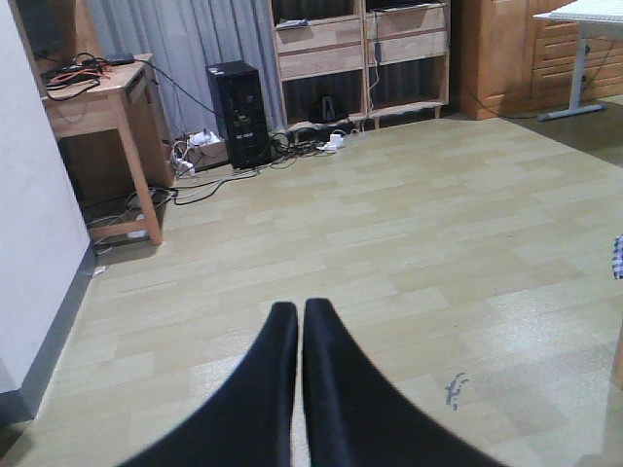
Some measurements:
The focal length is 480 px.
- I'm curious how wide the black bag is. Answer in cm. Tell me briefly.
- The black bag is roughly 23.1 centimetres across.
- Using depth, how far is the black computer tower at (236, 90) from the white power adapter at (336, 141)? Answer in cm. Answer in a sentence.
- The Euclidean distance from the black computer tower at (236, 90) to the white power adapter at (336, 141) measures 75.2 centimetres.
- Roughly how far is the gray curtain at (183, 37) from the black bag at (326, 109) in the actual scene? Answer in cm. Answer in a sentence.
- Going straight from the gray curtain at (183, 37) to the black bag at (326, 109) covers 110.3 centimetres.
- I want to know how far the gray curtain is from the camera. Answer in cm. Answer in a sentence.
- The distance between the lens and the gray curtain is 333.1 centimetres.
